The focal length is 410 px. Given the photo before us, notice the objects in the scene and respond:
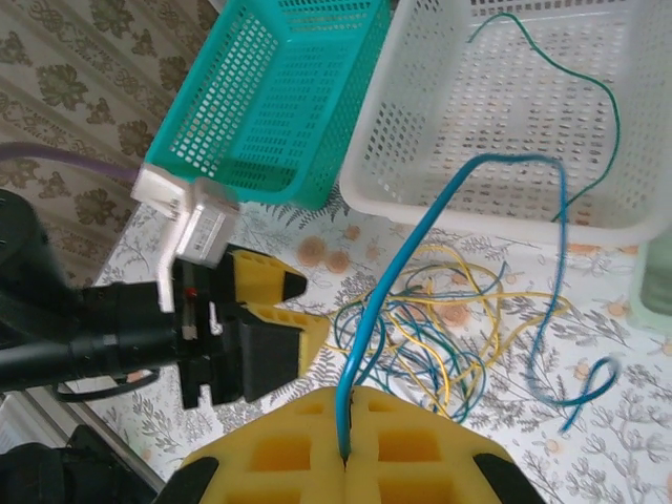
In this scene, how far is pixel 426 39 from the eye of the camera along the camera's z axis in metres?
0.468

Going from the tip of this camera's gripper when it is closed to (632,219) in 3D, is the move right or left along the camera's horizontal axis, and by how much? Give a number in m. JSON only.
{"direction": "right", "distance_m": 0.218}

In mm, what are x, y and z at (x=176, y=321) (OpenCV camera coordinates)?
(-93, 40, 235)

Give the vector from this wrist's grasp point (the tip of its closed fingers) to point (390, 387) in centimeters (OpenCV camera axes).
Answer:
(5.0, 10.1, 31.7)

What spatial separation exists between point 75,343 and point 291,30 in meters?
0.590

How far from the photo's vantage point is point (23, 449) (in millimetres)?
423

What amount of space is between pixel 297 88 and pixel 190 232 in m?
0.461

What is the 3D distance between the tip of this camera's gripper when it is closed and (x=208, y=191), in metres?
0.168

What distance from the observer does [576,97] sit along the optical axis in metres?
0.430

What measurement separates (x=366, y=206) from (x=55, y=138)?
548 millimetres

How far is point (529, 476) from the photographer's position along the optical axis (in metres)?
0.338

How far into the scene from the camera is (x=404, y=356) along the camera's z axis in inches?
16.36

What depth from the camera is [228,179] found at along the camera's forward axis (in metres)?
0.607

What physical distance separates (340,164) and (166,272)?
1.106 feet

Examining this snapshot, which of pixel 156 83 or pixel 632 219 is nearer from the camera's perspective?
pixel 632 219

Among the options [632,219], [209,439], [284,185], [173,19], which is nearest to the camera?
[632,219]

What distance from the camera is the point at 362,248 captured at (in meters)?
0.479

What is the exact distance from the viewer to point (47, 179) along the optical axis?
25.02 inches

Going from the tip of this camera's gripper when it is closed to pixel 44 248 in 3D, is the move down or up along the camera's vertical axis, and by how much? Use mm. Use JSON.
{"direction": "up", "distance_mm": 37}

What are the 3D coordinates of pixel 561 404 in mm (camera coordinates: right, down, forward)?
(190, 131, 346)

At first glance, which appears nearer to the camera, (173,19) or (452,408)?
(452,408)

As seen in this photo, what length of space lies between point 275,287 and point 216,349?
0.087 metres

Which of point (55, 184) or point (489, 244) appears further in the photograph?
point (55, 184)

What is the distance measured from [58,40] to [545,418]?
78.2cm

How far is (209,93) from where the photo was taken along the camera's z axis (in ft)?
1.917

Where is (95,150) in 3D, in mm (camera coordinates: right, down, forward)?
(-408, -169, 680)

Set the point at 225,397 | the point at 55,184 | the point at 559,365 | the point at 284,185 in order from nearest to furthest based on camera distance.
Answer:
the point at 225,397 < the point at 559,365 < the point at 284,185 < the point at 55,184
